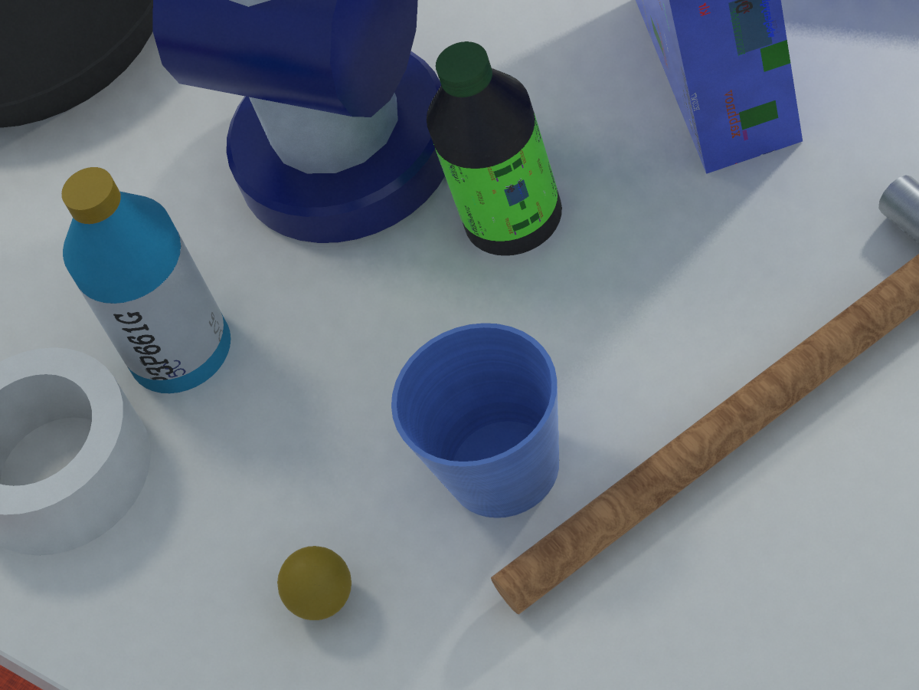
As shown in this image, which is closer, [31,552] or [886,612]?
[886,612]

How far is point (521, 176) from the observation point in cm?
130.6

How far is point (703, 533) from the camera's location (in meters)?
1.223

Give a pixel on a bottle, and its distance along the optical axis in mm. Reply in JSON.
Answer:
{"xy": [142, 284], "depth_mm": 1273}

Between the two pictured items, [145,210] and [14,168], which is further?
[14,168]

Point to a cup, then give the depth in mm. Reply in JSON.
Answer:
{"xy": [482, 416], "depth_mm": 1283}

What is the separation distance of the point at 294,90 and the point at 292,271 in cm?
14.4

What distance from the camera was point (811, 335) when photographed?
1255mm

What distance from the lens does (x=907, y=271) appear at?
49.51 inches

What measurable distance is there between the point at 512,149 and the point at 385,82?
94 millimetres

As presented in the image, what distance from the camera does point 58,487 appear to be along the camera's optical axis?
1277 millimetres

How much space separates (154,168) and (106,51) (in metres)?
0.114

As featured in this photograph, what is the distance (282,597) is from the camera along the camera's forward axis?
4.023 feet

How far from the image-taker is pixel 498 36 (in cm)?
146.2

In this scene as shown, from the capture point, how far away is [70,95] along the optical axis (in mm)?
1487

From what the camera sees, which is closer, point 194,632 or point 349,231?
point 194,632

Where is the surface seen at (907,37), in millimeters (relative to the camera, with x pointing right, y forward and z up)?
(276, 1385, 189)

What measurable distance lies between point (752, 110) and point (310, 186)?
10.73 inches

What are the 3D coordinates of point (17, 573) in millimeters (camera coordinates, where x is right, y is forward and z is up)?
(-257, 1309, -133)
